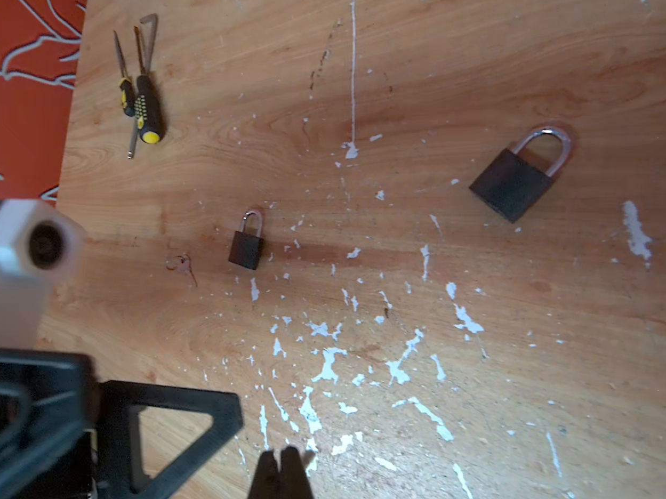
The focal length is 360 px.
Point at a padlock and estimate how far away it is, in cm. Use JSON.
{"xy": [511, 185], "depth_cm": 20.7}
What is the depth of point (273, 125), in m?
0.340
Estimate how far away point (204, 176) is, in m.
0.393
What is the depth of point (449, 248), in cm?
23.4
